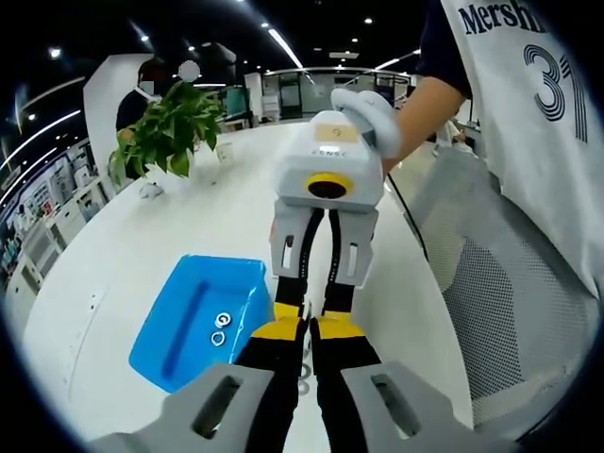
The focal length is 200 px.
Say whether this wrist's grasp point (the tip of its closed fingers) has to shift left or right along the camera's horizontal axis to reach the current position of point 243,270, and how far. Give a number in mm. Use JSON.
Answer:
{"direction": "left", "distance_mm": 77}

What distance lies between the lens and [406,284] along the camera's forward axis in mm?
236

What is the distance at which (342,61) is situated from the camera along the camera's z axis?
4383 mm

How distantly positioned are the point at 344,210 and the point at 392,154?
6.1 cm

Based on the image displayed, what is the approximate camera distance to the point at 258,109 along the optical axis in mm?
5630

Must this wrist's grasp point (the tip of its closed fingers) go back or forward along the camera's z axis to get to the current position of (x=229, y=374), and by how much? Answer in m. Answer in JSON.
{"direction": "back", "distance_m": 0.066}

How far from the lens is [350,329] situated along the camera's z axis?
89 mm

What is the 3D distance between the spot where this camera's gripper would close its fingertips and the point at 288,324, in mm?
19

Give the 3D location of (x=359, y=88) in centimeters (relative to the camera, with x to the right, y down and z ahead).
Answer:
(165.4, -431.6, 493.3)

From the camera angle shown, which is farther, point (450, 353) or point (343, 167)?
point (450, 353)

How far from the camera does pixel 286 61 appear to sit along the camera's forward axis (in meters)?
4.38

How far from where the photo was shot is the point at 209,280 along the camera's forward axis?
24.9 centimetres

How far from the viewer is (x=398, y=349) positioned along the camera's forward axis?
0.548 feet

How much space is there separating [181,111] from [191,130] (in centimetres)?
7.0

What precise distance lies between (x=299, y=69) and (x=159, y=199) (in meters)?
6.42

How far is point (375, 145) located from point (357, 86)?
21.731 feet

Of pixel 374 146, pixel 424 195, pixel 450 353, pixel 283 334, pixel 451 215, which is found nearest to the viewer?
pixel 283 334

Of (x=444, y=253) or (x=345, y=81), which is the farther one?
(x=345, y=81)

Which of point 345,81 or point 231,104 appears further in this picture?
point 345,81

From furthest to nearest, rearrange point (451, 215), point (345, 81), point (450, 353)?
1. point (345, 81)
2. point (451, 215)
3. point (450, 353)

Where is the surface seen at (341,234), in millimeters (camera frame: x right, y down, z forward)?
(28, 6, 159)

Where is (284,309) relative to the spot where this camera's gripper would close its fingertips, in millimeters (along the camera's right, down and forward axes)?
(-20, 7, 33)

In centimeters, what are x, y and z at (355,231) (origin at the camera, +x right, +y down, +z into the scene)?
(4.0, 0.4, 15.8)

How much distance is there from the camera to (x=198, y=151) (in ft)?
3.37

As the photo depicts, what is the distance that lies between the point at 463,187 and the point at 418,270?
0.531 ft

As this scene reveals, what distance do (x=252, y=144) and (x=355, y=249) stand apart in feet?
3.16

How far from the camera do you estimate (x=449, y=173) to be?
0.888 feet
